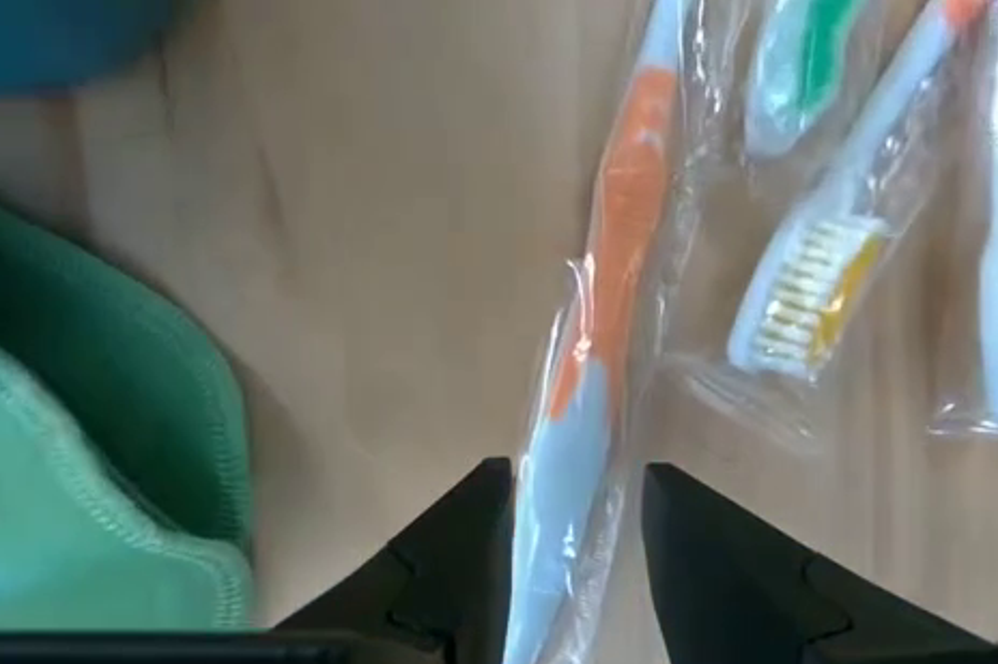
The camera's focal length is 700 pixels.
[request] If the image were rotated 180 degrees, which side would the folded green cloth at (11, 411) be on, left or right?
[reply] right
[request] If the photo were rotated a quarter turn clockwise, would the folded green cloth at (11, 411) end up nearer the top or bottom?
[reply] top
